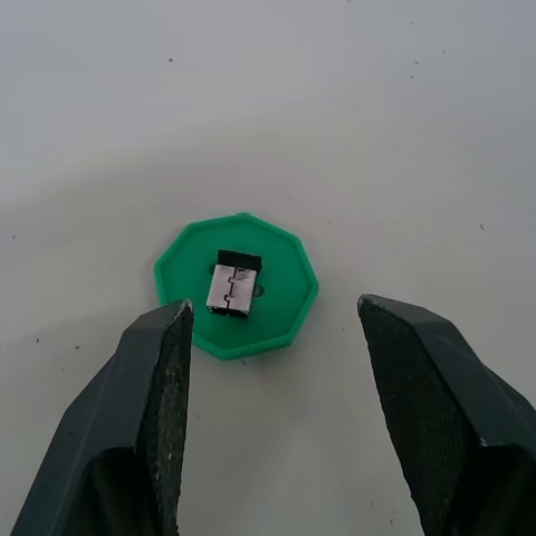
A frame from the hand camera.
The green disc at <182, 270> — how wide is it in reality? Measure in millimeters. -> 46
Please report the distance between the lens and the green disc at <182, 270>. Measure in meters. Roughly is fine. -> 0.14
